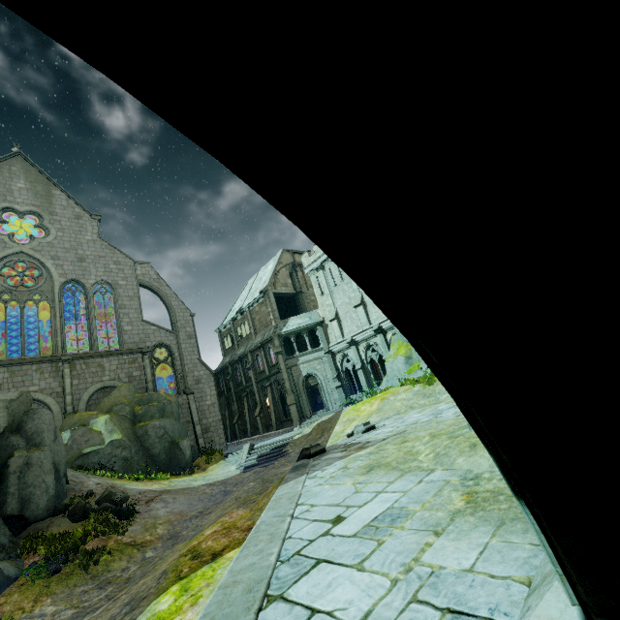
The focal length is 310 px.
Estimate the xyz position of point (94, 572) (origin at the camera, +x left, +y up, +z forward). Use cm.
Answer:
(690, -839, 993)

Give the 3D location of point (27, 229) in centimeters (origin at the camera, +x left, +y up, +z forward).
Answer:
(2832, 811, 3109)

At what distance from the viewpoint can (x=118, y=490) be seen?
14.8 metres

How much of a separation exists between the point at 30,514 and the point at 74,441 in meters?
7.98

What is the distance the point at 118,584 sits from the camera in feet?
30.3

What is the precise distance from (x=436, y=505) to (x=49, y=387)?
2866 cm

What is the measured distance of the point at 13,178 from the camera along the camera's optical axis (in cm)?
2755

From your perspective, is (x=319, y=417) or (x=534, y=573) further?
(x=319, y=417)

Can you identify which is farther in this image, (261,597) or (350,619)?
(261,597)

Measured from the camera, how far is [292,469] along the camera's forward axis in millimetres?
9656

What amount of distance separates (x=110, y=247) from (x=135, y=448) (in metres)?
19.8

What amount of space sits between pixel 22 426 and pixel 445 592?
1809 centimetres

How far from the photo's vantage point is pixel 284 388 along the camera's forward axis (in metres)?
30.7

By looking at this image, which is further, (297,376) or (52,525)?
(297,376)

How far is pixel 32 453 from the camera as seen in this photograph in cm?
1300

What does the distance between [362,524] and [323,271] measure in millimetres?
28575

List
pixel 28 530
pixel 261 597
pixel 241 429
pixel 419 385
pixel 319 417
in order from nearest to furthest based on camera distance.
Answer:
1. pixel 261 597
2. pixel 28 530
3. pixel 419 385
4. pixel 319 417
5. pixel 241 429

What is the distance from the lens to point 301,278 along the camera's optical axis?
3938cm

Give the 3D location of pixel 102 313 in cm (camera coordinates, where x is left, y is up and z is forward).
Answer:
(2583, -42, 3853)

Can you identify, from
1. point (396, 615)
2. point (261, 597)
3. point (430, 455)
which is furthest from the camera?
point (430, 455)

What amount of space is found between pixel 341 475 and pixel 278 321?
26.9 m

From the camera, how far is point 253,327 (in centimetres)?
3678

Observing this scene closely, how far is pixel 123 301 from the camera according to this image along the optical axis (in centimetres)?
2923
